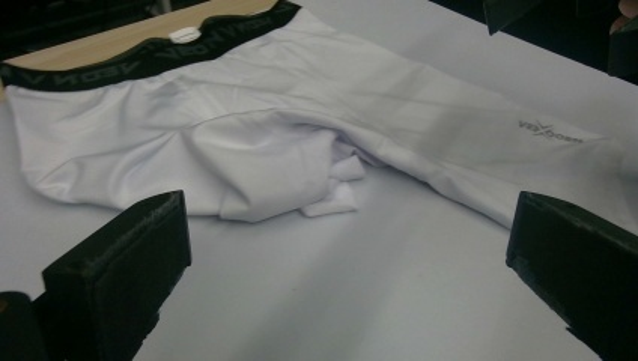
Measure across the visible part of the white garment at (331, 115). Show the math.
Physical size ≈ 51.4 cm
Endpoints: (12, 108), (558, 121)
Size in the image = sqrt((558 - 12)^2 + (121 - 108)^2) = 546 px
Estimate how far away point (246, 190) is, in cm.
21.5
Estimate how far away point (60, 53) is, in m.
0.34
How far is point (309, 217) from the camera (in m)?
0.23
